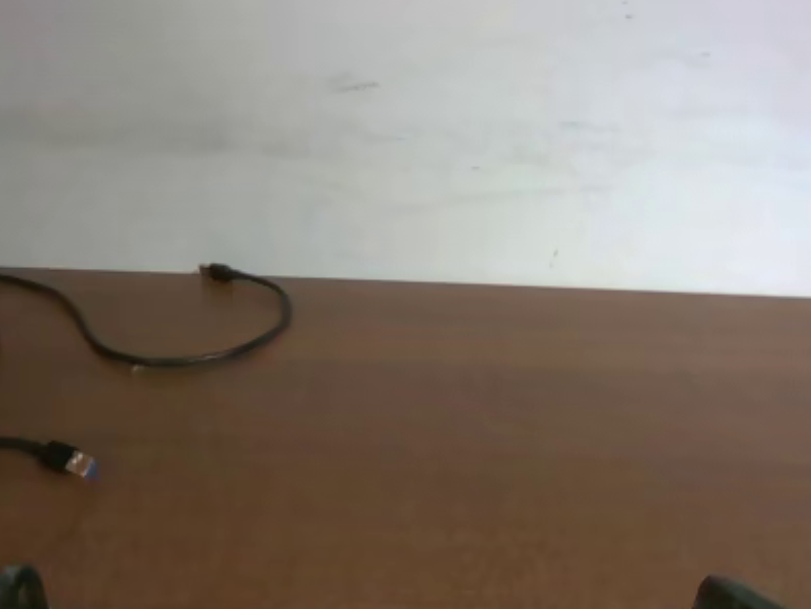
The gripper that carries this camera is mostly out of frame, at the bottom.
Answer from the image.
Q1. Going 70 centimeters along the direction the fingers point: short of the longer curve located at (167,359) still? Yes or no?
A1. no

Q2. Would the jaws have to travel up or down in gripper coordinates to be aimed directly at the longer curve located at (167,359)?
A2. down

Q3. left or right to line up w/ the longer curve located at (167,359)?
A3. left

